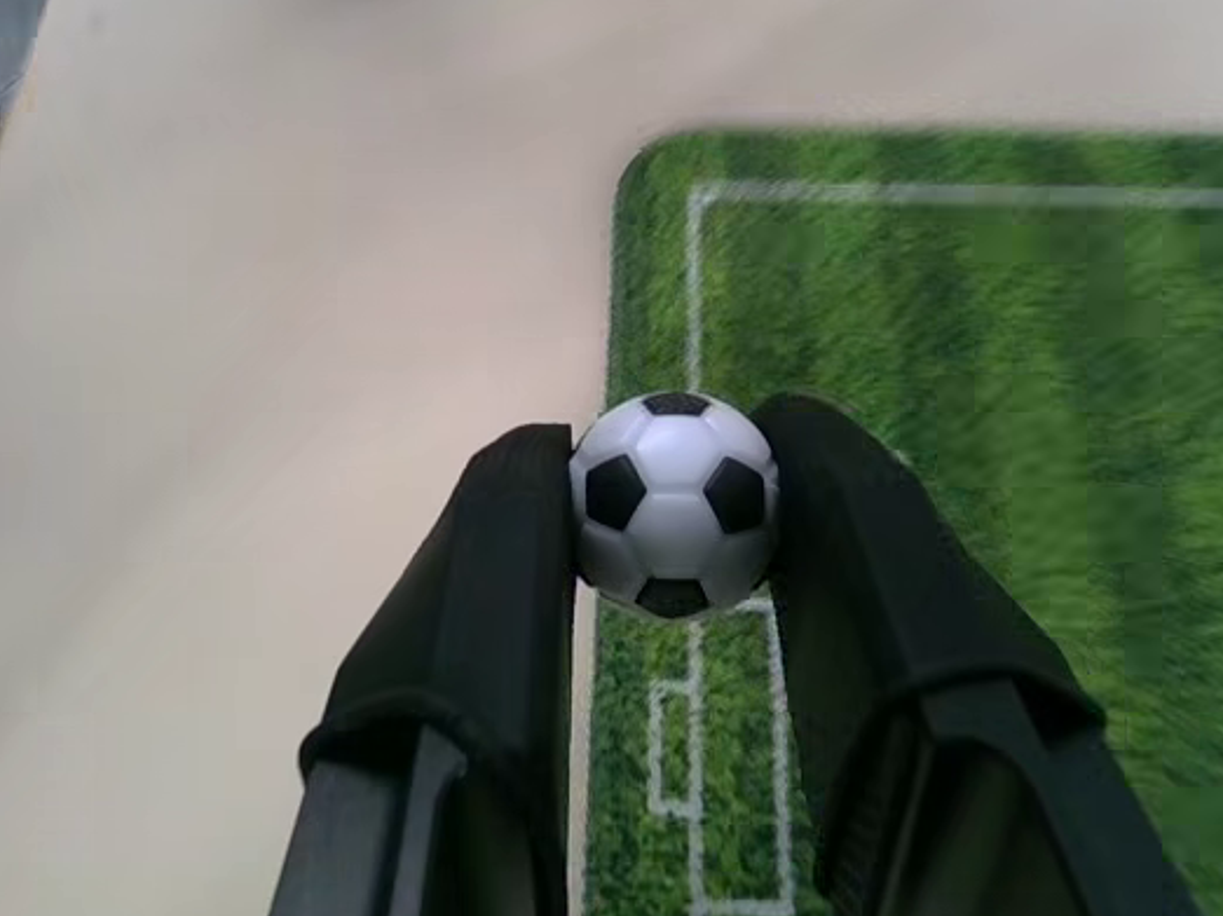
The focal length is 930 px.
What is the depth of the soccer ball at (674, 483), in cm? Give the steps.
Physical size ≈ 2.1 cm
Edge pixels: (674, 394), (674, 617)
Size in the image = 617 - 394 = 223 px
Distance = focal length · physical size / size in the image = 930 · 2.1 / 223 = 8.8 cm
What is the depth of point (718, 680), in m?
0.12
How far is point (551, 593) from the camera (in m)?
0.07
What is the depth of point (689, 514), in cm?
8.2
